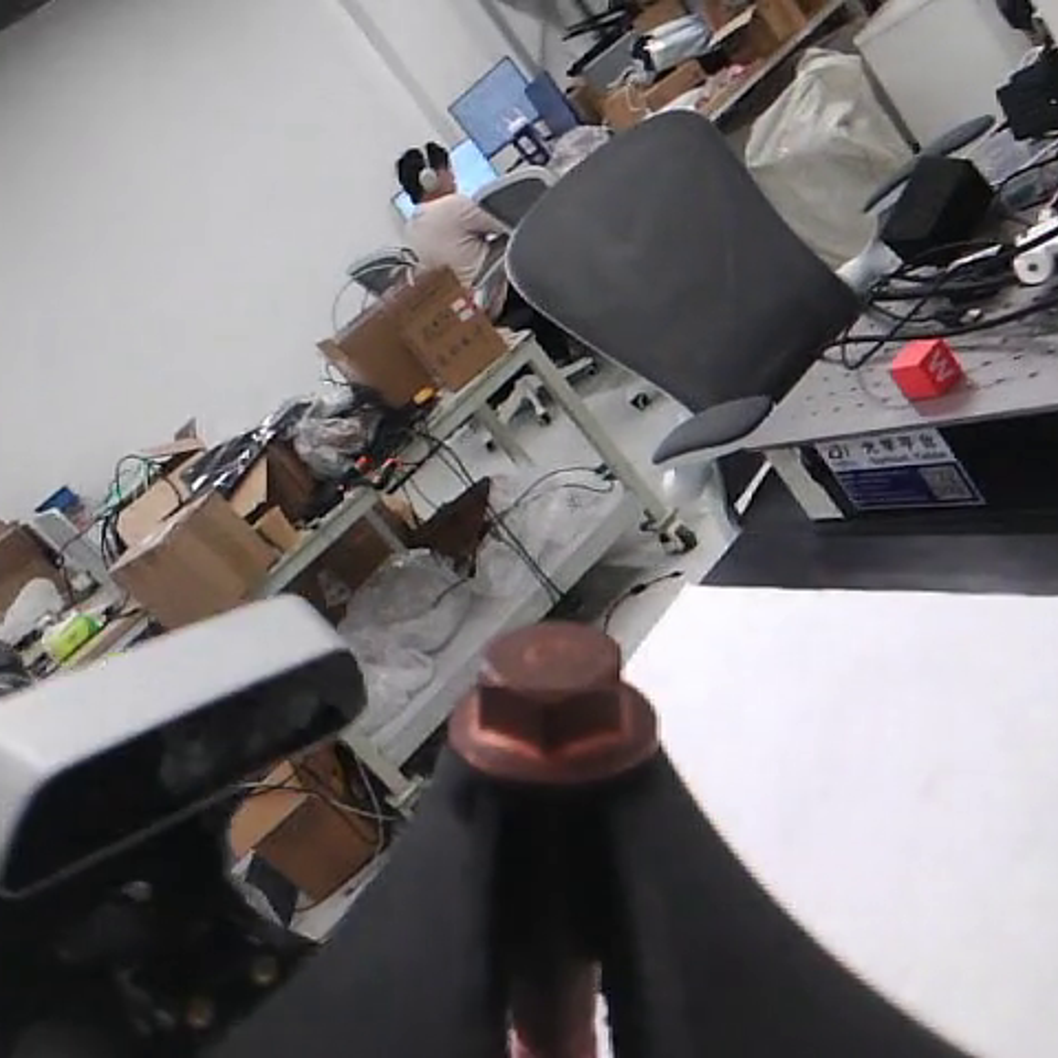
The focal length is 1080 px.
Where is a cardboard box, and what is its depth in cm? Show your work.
Pixel: (298, 832)
Opposite edges: (278, 870), (329, 800)
Apparent size = √((329 - 278)² + (870 - 800)²) = 87 px
Real size ≈ 19.9 cm
Distance = focal length × real size / apparent size = 1080 × 19.9 / 87 = 247.0 cm
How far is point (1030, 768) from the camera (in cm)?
50.1
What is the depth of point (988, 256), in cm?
77.3
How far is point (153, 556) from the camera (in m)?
2.114
